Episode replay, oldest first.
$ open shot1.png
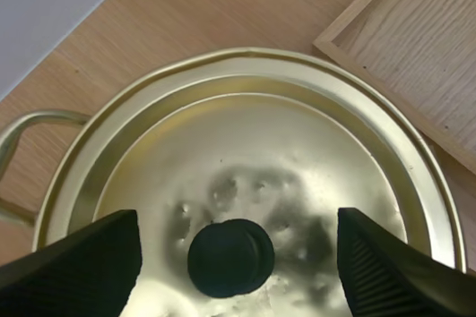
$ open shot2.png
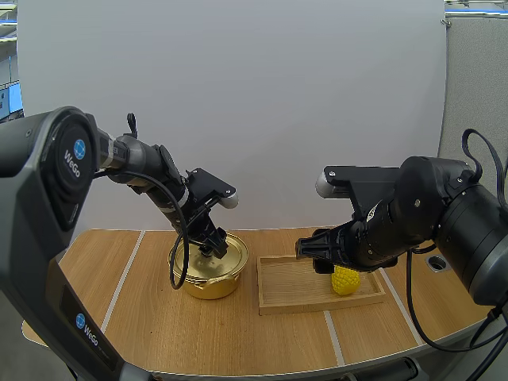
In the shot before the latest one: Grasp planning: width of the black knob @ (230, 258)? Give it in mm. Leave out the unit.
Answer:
23
